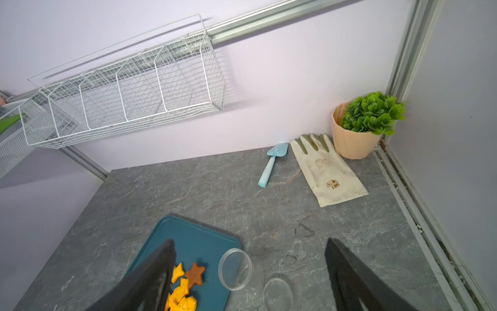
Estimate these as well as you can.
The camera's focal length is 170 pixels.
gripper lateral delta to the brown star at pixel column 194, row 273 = left 14.0 centimeters
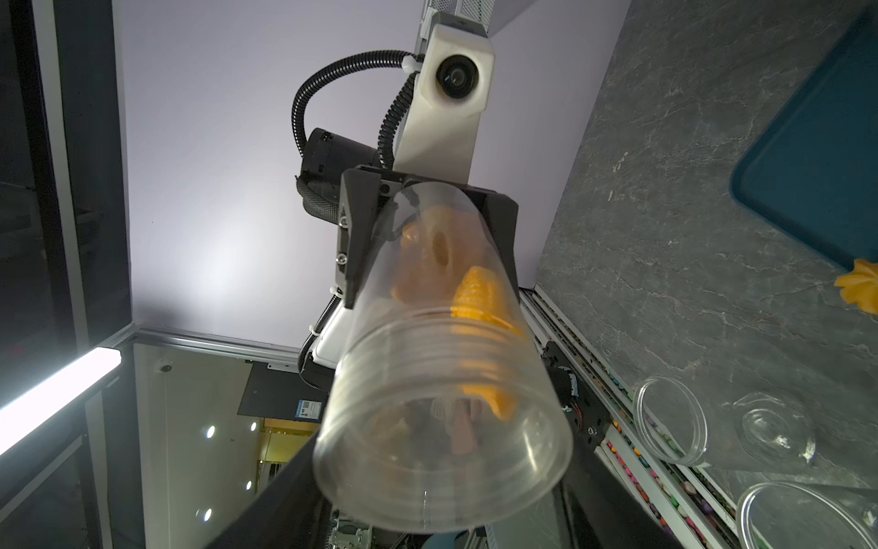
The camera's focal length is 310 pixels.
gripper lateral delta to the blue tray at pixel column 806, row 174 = right 34.2 centimeters
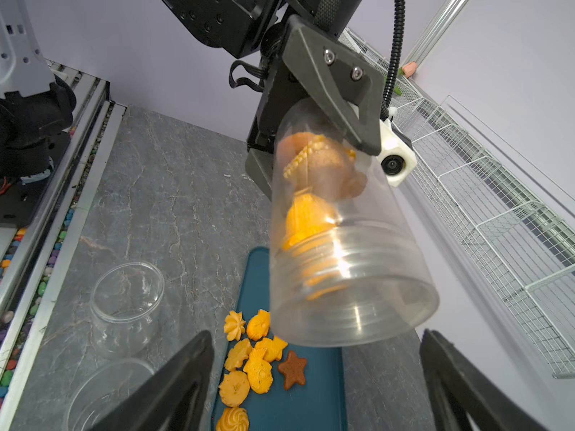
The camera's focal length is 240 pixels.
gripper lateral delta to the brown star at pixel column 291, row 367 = left 4.3 centimeters
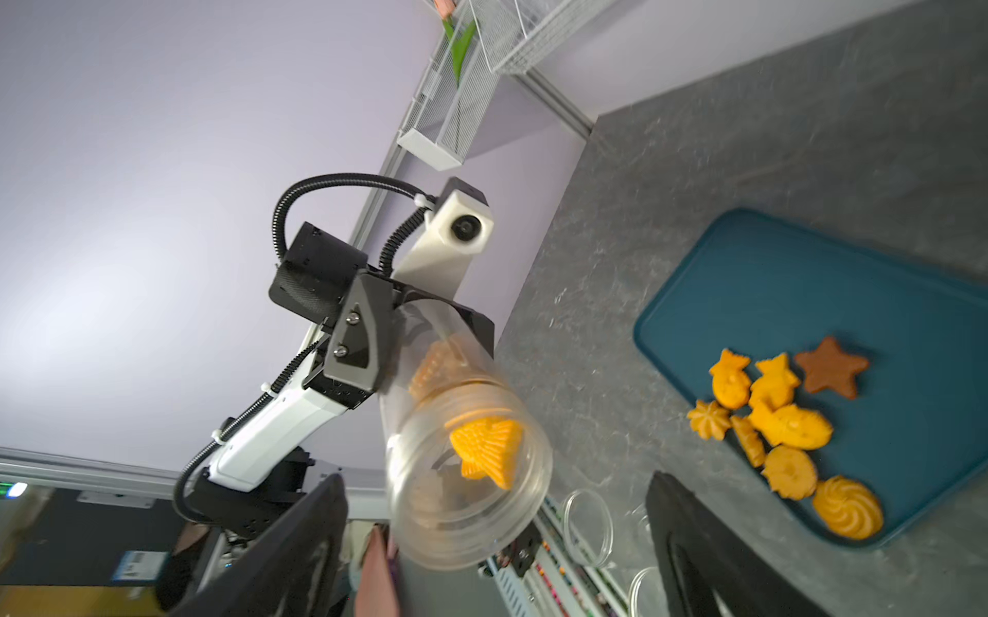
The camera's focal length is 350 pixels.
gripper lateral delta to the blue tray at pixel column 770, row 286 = right 30.8 centimeters
